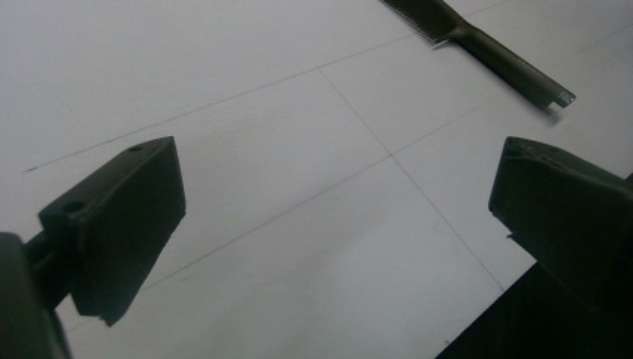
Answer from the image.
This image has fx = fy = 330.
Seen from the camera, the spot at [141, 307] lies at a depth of 155 mm.
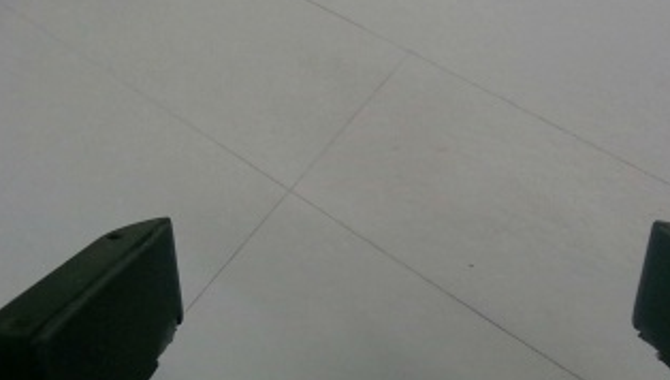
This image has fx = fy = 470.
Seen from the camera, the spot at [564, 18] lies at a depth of 233 mm.
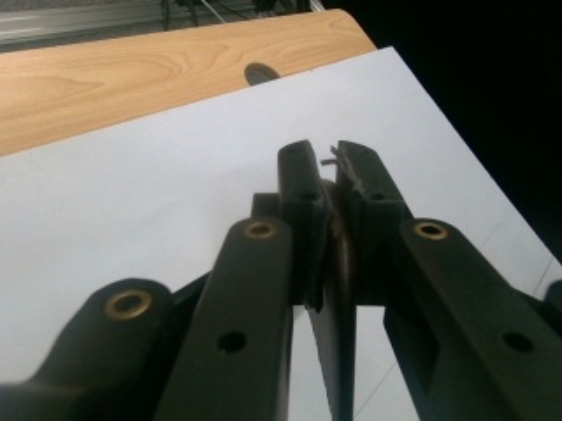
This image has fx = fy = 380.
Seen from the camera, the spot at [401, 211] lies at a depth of 85 mm.
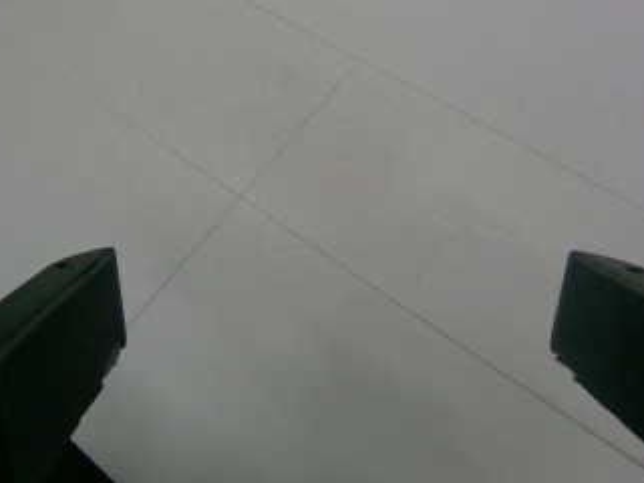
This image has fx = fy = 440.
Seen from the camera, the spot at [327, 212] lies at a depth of 186 mm.
